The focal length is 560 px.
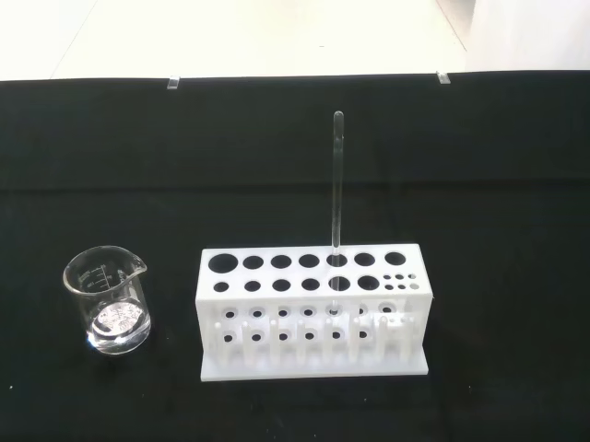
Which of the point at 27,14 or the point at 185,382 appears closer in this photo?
the point at 185,382

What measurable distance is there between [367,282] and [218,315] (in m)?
0.15

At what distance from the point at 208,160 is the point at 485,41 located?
3.768 feet

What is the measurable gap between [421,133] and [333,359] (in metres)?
0.47

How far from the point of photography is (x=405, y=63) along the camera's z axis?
7.970ft

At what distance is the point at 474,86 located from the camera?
1027 mm

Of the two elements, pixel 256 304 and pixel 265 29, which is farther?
pixel 265 29

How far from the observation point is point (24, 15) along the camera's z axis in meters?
2.58

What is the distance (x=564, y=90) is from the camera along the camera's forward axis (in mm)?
1014

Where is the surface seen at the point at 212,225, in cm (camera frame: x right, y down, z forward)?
(-11.3, 0.5, 74.4)

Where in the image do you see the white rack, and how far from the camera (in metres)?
(314, 312), 0.569 metres

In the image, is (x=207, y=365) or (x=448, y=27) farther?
(x=448, y=27)

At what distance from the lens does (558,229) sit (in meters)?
0.74

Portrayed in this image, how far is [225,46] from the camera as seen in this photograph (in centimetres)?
255.0

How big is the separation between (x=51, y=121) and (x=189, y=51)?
1.69 meters

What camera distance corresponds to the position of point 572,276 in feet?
2.22

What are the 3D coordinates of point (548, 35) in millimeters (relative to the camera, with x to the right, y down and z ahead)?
(579, -432, 1314)

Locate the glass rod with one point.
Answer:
(336, 198)

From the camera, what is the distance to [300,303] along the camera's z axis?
1.796 ft
